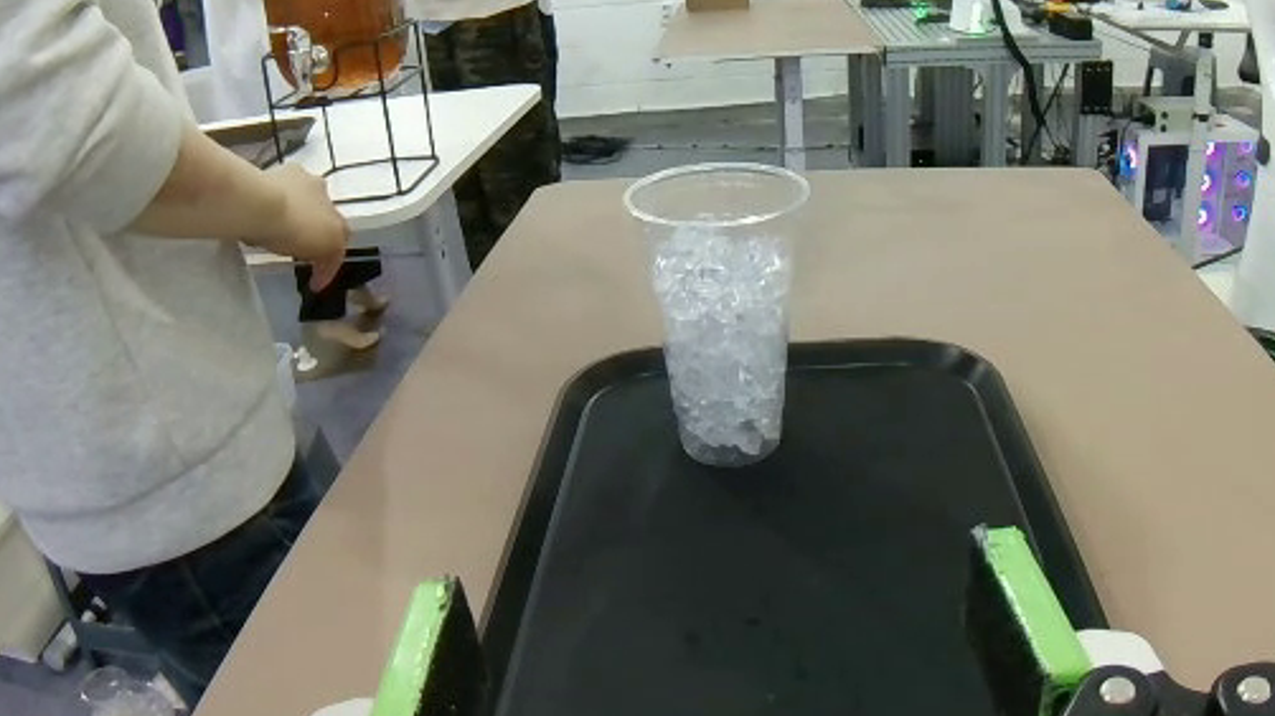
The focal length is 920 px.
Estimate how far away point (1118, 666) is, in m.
0.094
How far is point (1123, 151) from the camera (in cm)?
262.5
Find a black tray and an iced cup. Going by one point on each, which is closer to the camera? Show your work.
Black tray: pixel (730, 648), depth ≈ 37.6 cm
Iced cup: pixel (717, 222), depth ≈ 41.9 cm
Compare the depths: 37.6 < 41.9
Closer to the camera: black tray
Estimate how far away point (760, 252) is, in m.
0.434
